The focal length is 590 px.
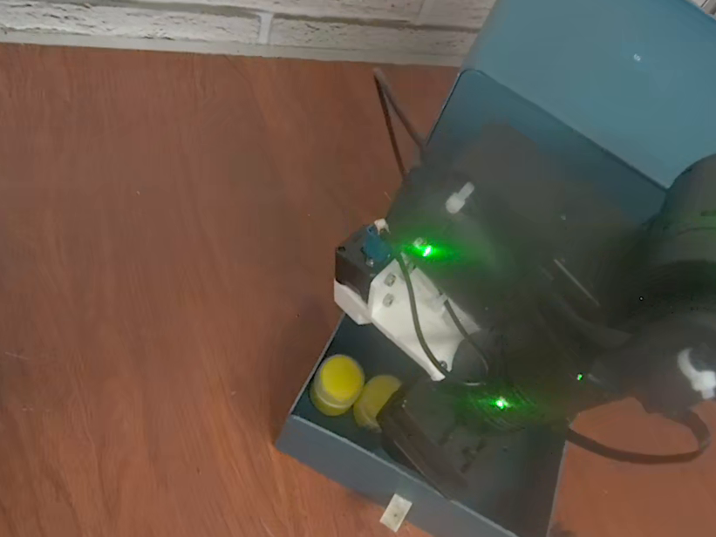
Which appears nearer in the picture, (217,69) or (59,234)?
(59,234)

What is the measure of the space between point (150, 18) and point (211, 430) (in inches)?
14.31

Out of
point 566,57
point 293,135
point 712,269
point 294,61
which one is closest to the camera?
point 712,269

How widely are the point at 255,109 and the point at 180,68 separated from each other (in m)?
0.07

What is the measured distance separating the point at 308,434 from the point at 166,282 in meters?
0.16

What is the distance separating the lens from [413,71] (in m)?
0.63

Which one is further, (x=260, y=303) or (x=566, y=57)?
(x=260, y=303)

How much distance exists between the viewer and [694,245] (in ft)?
0.64

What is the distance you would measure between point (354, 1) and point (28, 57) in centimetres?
29.3

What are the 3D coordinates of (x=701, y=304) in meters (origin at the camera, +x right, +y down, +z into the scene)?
(0.119, 0.012, 0.192)

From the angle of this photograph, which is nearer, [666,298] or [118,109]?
[666,298]

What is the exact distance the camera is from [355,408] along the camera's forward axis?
15.61 inches

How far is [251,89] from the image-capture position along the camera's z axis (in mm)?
558

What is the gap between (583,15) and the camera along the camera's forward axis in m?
0.36

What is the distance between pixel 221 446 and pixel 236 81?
314 millimetres

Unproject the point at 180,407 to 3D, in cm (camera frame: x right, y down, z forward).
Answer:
(-11.6, 8.9, 40.2)

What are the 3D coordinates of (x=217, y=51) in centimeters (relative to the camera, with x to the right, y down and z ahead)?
(-13.2, -19.3, 59.2)

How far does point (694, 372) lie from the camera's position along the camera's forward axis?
0.627 ft

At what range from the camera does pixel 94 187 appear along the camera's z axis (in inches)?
18.39

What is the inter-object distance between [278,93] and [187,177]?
0.13 m

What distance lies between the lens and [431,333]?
0.30 meters

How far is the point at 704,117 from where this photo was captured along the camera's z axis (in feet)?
1.14

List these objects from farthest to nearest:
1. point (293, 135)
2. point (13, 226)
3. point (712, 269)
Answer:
point (293, 135), point (13, 226), point (712, 269)
